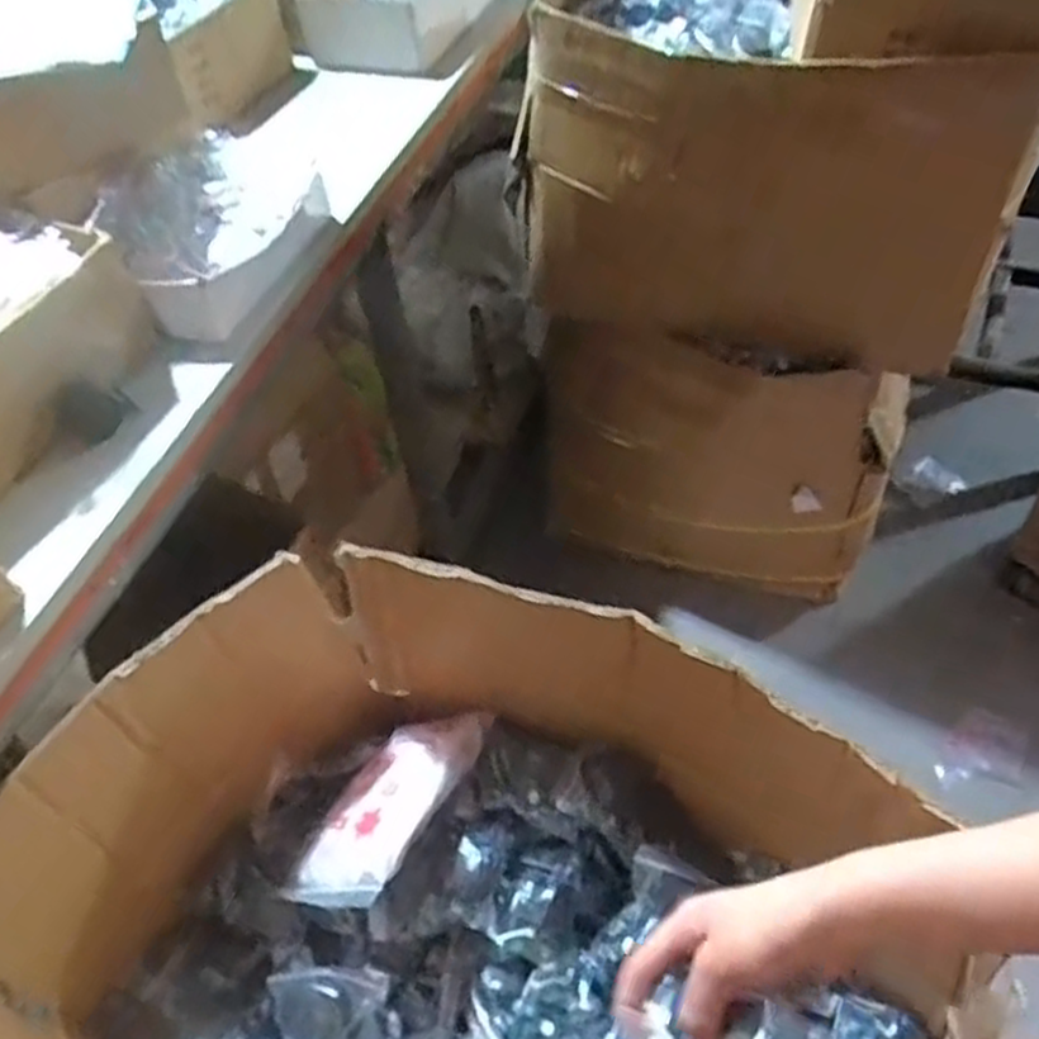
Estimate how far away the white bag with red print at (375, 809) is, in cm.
81.5
